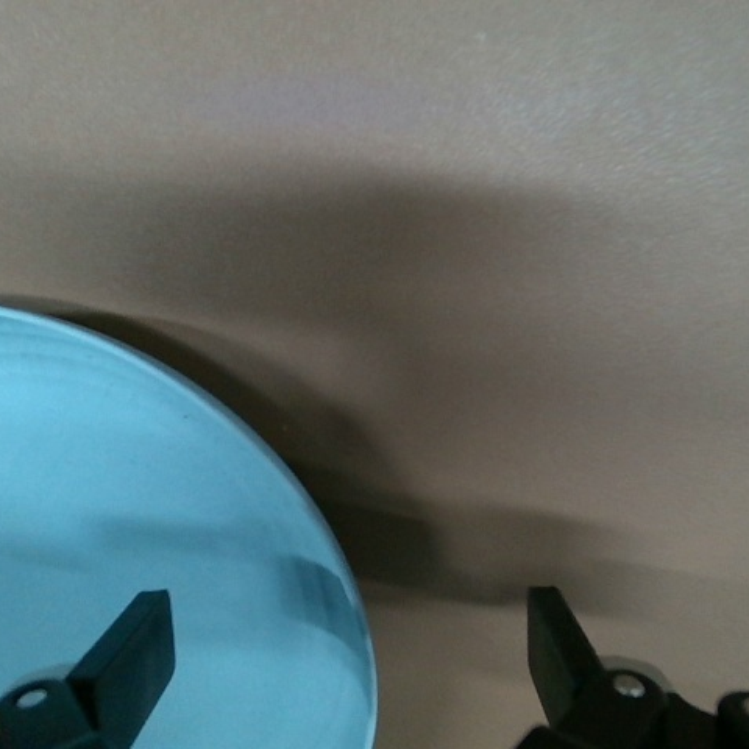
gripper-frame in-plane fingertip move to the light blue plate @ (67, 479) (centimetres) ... 8.3 to the left, 2.8 up
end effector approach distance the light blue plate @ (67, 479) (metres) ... 0.015
